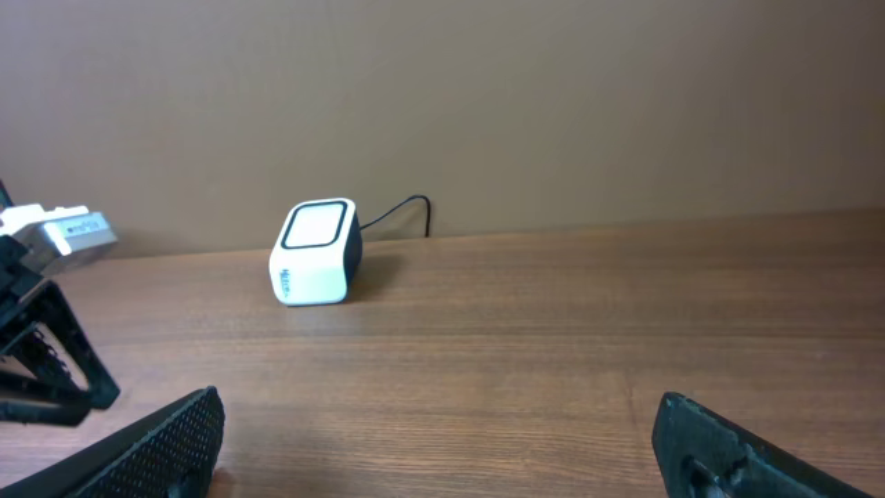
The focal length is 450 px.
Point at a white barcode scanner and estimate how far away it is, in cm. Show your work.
Pixel: (318, 249)
Opposite edges: (271, 251), (361, 251)
Size in the image = 361 - 271 = 90 px
Actual size: about 10.3 cm
Depth = focal length * actual size / size in the image = 450 * 10.3 / 90 = 51.5 cm
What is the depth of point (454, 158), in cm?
59.7
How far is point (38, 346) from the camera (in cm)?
25.8
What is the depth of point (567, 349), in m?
0.388
